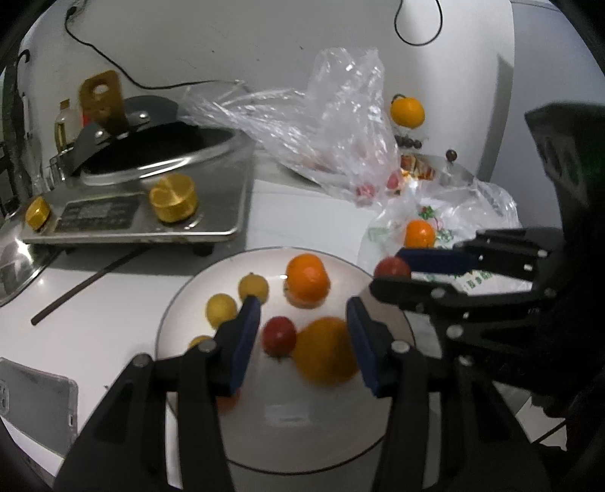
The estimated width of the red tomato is 2.3 centimeters.
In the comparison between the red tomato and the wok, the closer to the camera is the red tomato.
